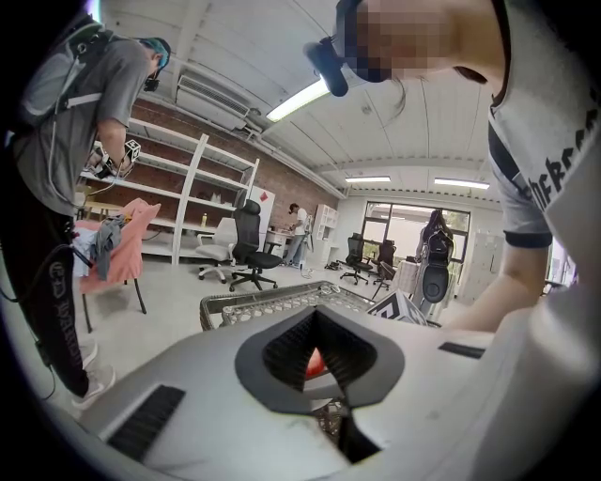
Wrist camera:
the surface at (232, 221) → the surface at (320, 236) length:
2.8 m
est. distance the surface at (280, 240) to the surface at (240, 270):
1.3 m
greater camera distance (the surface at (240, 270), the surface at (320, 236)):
The surface at (320, 236)
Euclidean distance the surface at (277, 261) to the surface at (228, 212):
1.6 m
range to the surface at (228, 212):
2.6 m
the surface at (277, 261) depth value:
1.8 m
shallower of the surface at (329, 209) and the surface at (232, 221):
The surface at (232, 221)
